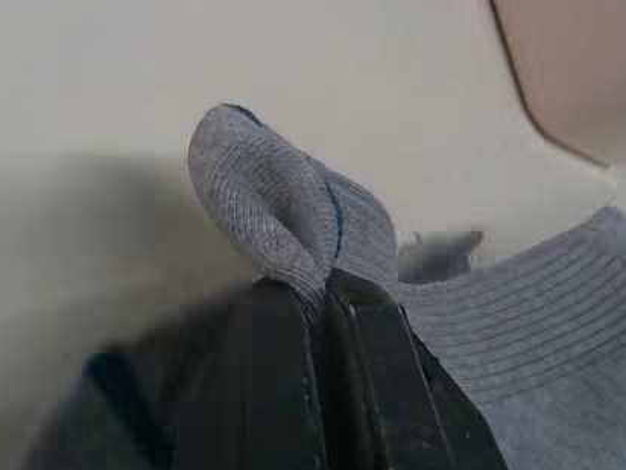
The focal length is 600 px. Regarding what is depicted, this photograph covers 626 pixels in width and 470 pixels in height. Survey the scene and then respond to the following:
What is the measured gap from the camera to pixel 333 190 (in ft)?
0.350

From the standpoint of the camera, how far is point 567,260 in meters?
0.144

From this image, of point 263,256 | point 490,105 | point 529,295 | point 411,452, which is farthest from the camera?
point 490,105

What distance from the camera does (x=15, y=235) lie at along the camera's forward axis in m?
0.126

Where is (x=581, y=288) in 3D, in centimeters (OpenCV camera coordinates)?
(5.9, 1.2, 13.9)

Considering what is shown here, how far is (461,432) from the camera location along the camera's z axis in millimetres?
65

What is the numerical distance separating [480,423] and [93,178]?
113 millimetres

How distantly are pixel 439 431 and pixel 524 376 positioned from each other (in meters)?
0.074

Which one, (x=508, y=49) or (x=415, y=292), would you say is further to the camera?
(x=508, y=49)

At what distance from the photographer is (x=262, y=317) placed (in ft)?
0.252

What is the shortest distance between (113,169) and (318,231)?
2.96 inches

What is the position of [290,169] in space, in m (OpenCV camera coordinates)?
(-0.004, -0.011, 0.100)

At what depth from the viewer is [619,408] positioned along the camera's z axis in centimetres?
13.3

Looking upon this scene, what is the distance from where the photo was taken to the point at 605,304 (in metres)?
0.137

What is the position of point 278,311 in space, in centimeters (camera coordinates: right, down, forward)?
(-0.5, 1.0, 7.8)

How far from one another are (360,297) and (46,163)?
3.69 inches

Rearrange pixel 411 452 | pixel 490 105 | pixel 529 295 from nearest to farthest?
pixel 411 452, pixel 529 295, pixel 490 105

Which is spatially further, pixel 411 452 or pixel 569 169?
pixel 569 169

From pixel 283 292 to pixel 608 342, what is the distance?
0.085m

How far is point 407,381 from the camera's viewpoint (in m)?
0.067

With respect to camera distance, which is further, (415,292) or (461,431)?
(415,292)

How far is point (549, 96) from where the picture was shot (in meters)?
0.372

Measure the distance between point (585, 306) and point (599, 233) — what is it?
0.073 ft
